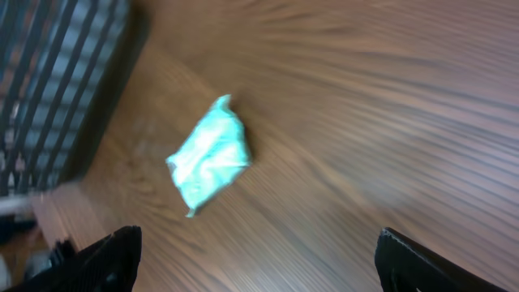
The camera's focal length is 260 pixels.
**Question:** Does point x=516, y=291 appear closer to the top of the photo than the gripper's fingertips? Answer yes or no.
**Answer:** no

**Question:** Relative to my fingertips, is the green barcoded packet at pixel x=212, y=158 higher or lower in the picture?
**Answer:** higher

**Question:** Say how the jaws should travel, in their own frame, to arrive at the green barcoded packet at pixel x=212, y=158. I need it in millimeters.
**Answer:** left: 48, down: 56, forward: 173

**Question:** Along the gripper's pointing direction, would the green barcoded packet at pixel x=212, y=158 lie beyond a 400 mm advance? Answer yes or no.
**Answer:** no

